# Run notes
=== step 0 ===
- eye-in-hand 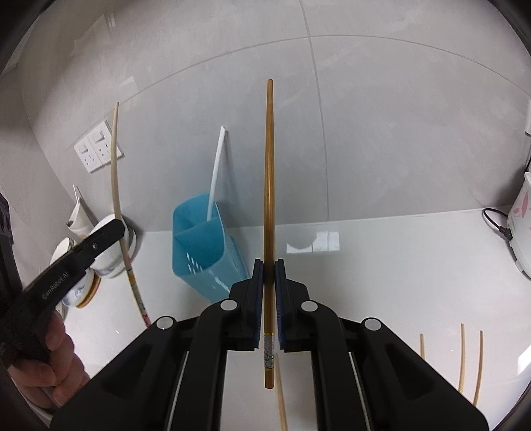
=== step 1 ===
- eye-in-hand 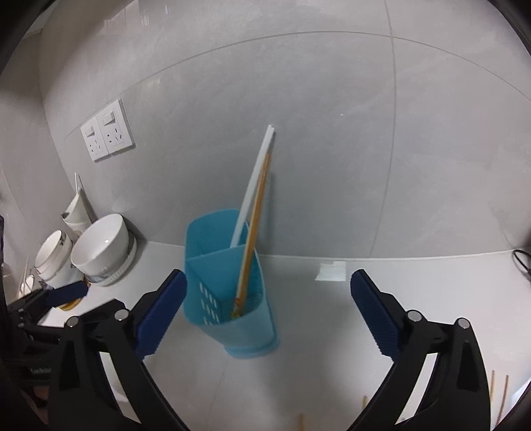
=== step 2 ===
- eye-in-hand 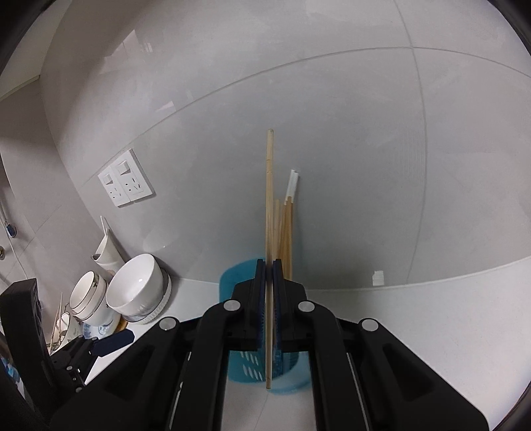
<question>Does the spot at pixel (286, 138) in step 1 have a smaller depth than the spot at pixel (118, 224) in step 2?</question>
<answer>Yes.</answer>
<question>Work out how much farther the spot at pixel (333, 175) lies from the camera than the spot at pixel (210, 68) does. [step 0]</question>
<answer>10.4 cm.</answer>
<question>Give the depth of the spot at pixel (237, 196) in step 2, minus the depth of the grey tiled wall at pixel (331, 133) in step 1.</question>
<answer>4.5 cm.</answer>
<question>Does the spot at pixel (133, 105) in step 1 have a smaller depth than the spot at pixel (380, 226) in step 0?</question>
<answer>Yes.</answer>
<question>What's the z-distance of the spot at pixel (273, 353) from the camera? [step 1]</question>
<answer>21.9 cm.</answer>
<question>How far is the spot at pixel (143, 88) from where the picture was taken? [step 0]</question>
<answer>22.6 cm.</answer>
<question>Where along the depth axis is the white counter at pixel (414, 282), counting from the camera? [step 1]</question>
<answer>25.5 cm.</answer>
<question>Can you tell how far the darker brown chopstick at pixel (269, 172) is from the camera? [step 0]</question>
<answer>12.8 cm.</answer>
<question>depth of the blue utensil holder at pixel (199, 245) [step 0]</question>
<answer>30.3 cm.</answer>
